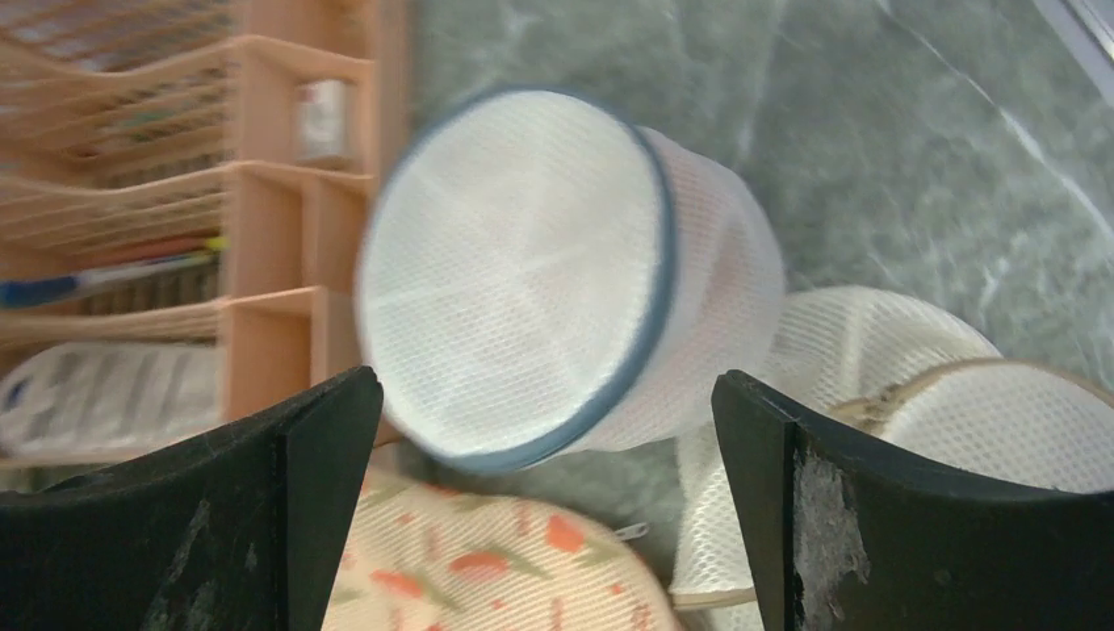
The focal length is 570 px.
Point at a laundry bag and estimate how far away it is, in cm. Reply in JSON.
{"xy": [570, 283], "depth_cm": 22.0}
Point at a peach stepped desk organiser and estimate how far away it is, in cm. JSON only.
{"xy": [153, 86], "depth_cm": 37.9}
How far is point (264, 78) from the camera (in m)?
0.346
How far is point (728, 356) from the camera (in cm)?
24.9
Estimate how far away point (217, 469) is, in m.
0.082
